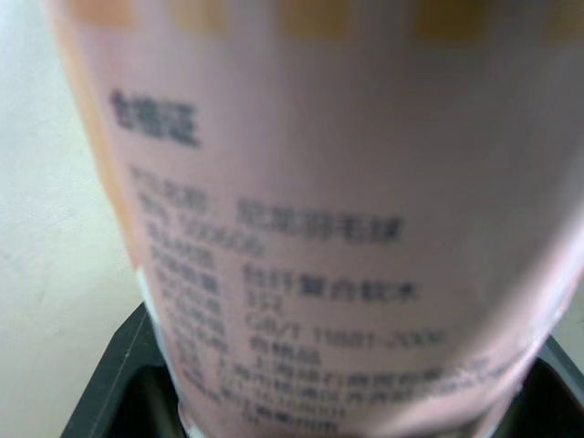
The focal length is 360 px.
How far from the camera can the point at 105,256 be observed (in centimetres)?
11.4

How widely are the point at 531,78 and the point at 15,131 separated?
0.154 meters

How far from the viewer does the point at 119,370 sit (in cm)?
6.0

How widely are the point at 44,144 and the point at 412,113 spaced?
0.133 m

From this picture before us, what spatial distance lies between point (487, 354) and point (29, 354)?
0.115 m

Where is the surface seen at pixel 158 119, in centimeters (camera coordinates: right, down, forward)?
(-1.9, -1.4, 5.1)

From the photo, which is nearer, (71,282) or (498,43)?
(498,43)

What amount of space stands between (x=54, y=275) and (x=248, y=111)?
9.8 cm

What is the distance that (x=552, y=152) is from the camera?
48mm

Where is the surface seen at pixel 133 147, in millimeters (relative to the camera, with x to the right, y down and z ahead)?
(-24, -11, 55)

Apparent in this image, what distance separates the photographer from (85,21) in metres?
0.056

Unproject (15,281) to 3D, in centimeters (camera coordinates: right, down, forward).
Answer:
(-8.3, 1.9, 10.8)

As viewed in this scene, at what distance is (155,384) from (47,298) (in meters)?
0.067

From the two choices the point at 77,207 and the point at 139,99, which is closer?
the point at 139,99

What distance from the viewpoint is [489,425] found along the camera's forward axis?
61 millimetres

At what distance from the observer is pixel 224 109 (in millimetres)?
47

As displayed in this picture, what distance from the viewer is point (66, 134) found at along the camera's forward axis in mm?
129

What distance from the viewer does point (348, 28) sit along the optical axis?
4.1 centimetres

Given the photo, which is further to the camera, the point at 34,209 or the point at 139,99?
the point at 34,209

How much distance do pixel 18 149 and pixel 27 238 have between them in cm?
3.5

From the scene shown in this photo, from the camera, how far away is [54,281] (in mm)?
109
